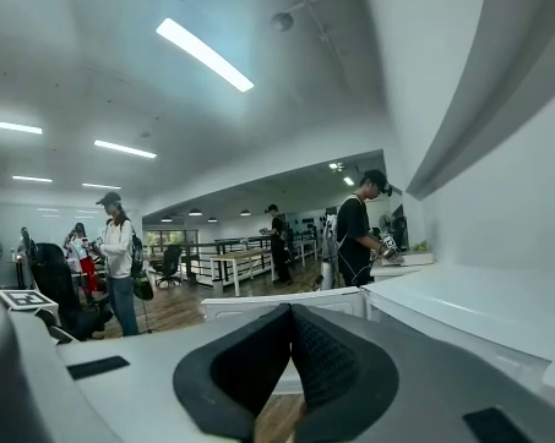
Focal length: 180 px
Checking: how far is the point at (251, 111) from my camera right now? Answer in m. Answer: 3.08 m
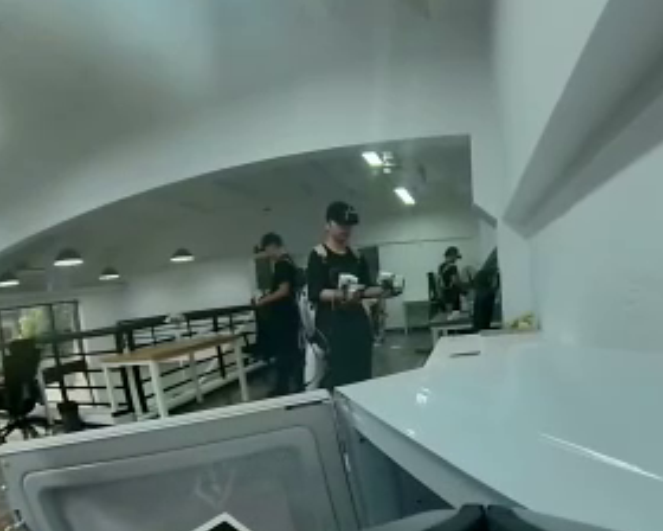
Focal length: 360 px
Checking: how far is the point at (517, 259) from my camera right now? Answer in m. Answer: 2.13 m
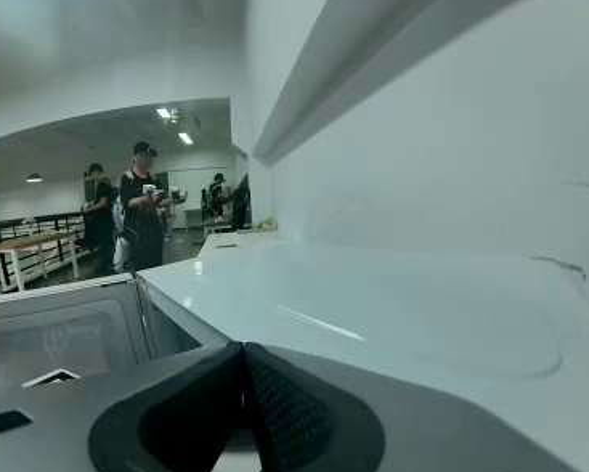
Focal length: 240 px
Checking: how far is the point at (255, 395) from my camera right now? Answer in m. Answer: 0.10 m
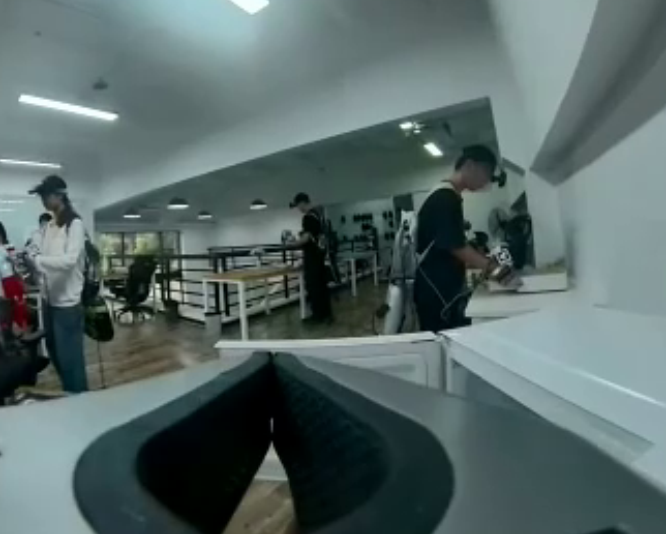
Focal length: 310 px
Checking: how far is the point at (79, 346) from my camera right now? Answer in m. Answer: 1.64 m
